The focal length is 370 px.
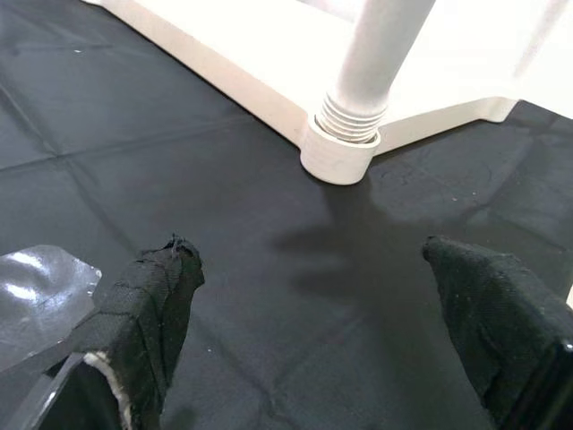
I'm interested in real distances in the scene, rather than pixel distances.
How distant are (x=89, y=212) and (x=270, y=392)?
0.419 ft

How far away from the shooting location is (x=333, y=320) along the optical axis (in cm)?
16.9

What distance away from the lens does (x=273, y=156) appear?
10.49 inches

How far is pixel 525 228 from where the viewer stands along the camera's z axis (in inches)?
10.49

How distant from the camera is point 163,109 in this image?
0.288 m

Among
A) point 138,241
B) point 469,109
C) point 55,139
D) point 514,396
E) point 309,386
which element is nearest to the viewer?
point 514,396

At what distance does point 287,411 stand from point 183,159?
168 millimetres

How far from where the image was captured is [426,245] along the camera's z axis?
4.13 inches

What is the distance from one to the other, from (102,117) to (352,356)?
233 millimetres

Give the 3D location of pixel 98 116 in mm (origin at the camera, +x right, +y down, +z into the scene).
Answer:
(-137, -70, 261)

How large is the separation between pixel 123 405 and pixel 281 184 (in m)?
0.189

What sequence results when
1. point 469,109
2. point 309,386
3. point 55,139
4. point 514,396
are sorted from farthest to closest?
point 469,109 > point 55,139 > point 309,386 > point 514,396

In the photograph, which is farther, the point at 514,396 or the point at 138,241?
the point at 138,241

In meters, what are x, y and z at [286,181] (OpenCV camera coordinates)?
(-0.002, -0.022, 0.246)

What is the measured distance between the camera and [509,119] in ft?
1.527

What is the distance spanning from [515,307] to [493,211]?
23.8 cm

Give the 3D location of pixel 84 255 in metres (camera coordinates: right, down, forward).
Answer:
(-0.094, 0.019, 0.166)

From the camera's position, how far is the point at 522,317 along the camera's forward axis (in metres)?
0.066

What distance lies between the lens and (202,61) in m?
0.354

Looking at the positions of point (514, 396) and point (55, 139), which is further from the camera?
point (55, 139)

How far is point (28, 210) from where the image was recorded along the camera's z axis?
178 millimetres

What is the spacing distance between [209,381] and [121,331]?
0.293 feet

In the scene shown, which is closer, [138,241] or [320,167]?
[138,241]
